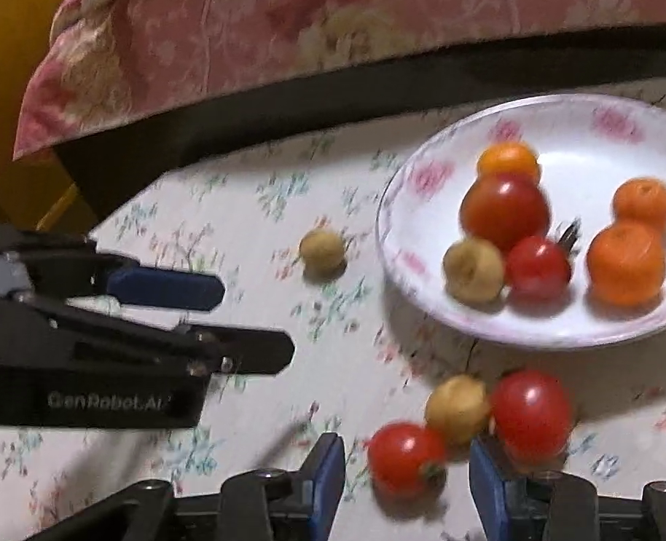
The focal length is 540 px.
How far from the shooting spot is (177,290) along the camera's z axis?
0.23 metres

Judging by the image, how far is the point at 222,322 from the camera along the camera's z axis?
0.30 m

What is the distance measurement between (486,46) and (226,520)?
0.33 metres

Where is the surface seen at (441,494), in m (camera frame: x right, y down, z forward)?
(0.040, 0.085, 0.190)

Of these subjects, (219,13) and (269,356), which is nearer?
(269,356)

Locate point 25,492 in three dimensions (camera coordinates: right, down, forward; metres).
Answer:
(-0.184, 0.121, 0.260)

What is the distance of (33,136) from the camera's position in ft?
1.58

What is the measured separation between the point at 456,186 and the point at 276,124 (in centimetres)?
18.8

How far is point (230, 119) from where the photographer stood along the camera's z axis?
43.5 centimetres

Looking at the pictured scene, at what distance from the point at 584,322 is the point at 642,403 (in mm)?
43

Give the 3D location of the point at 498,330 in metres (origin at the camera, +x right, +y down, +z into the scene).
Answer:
(0.064, 0.023, 0.202)

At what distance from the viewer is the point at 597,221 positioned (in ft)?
0.81

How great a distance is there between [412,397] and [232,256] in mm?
166

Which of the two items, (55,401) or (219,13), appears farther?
(219,13)

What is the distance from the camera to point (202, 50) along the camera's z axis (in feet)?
1.34

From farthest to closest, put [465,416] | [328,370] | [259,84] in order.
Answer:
[259,84], [328,370], [465,416]

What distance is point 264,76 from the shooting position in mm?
394

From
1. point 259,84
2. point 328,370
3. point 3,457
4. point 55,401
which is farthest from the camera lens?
point 259,84

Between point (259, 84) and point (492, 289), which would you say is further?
point (259, 84)

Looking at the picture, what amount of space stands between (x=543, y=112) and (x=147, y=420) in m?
0.27

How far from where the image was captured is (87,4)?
430mm

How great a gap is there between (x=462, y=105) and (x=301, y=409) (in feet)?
0.78

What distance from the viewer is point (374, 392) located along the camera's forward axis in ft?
0.77
